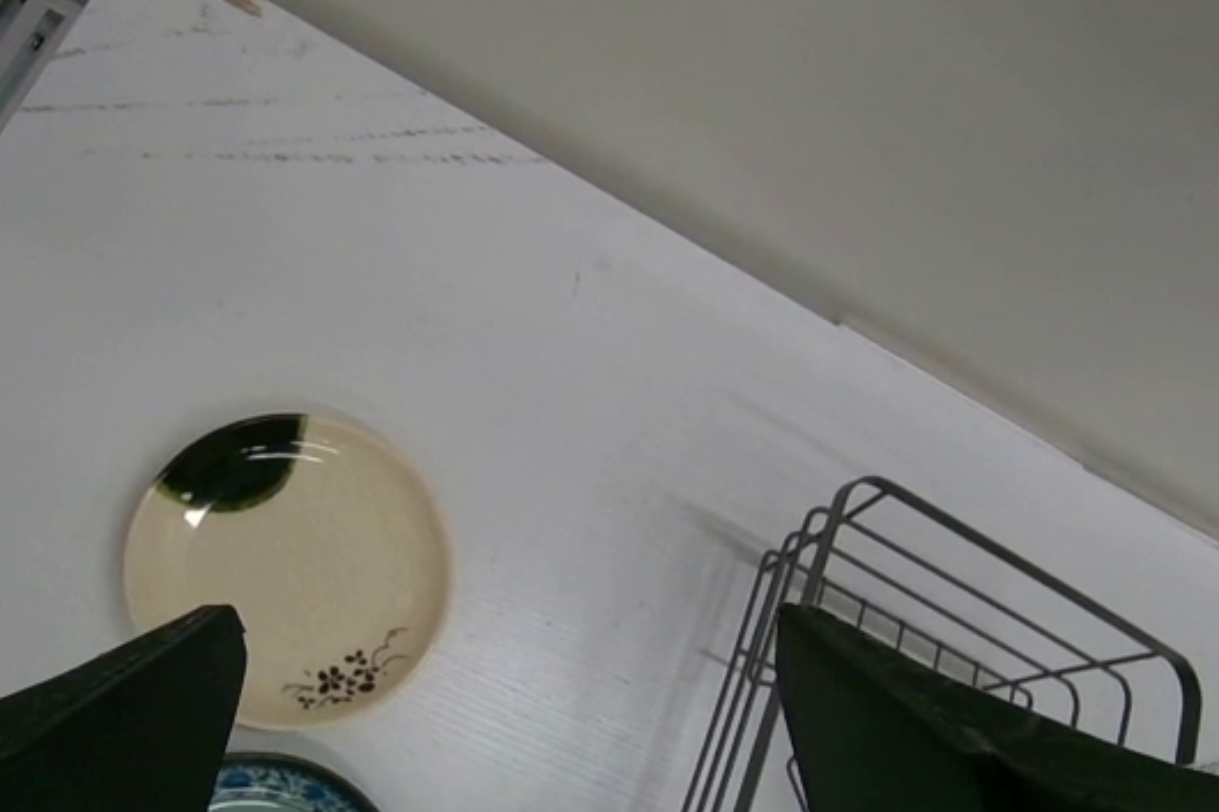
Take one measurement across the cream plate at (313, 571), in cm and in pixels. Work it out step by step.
Real size ≈ 15.1 cm
Edge pixels: (175, 455), (411, 670)
Apparent size = sqrt((411 - 175)^2 + (670 - 455)^2) = 319 px
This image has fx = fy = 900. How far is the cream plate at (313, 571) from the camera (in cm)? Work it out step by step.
Distance from the camera = focal length * real size / apparent size = 900 * 15.1 / 319 = 42.6 cm
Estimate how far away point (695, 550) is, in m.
0.520
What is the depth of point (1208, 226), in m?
0.439
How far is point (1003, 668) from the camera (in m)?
0.583
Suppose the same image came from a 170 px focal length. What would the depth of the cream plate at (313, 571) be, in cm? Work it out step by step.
Distance from the camera = focal length * real size / apparent size = 170 * 15.1 / 319 = 8.0 cm
